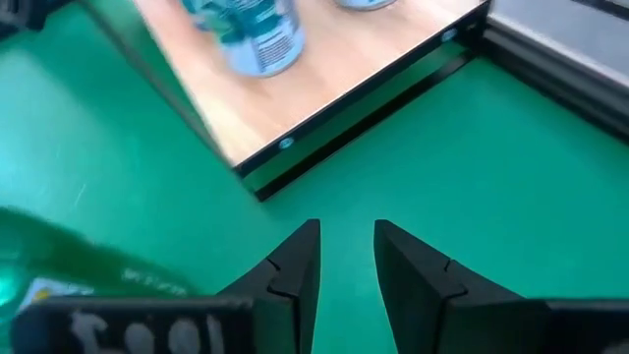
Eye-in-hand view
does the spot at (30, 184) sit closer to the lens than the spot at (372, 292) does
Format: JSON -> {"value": false}
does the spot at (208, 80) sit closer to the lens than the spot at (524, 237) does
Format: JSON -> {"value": false}
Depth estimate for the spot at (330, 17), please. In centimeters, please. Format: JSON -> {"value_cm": 22.9}
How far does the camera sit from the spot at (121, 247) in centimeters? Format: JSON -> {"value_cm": 23.2}
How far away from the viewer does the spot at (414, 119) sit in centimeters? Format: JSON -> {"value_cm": 23.2}
